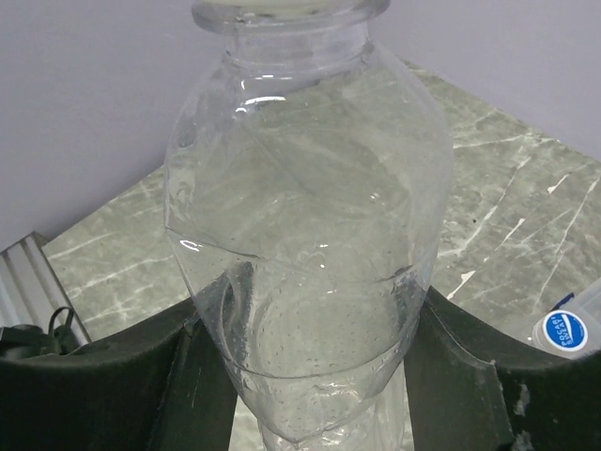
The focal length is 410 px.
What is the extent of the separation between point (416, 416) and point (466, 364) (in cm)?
5.1

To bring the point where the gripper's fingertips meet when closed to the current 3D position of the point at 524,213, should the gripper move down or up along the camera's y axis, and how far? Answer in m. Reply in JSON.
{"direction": "up", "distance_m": 0.034}

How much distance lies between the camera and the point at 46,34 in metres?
0.548

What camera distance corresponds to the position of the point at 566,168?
0.571 m

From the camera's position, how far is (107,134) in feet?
2.219

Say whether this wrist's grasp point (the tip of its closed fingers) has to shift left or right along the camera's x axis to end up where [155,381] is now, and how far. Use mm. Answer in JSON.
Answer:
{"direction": "left", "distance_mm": 34}

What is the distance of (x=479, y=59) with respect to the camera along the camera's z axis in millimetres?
641

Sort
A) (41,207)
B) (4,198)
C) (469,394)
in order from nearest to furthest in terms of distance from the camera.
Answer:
(469,394), (4,198), (41,207)

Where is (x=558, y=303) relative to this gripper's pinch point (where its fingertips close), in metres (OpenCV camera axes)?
(0.310, 0.078, 0.324)

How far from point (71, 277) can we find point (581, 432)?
2.336ft

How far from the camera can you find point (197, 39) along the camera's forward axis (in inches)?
26.43

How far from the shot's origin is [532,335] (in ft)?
0.928

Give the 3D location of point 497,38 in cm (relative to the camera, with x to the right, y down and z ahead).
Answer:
(30.2, -28.6, 59.3)

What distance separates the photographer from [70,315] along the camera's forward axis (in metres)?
0.603

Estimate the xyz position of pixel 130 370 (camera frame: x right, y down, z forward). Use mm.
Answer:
(-26, 22, 65)

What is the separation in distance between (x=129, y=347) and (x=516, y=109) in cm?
71.3

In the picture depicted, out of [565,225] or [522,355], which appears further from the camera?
[565,225]

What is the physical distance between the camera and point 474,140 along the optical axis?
2.078 feet

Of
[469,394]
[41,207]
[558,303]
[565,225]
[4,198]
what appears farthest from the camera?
[41,207]

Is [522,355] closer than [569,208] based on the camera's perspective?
Yes

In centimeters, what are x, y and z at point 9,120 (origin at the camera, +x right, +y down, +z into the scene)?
(-38.7, -14.0, 58.2)

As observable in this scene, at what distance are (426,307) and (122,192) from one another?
0.744 metres

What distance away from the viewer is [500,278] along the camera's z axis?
1.659 ft

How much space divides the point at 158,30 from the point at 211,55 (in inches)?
3.88

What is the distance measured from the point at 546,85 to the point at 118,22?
62.1 centimetres

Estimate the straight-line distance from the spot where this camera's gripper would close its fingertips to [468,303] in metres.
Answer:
0.411

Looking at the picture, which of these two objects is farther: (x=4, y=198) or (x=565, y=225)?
(x=4, y=198)
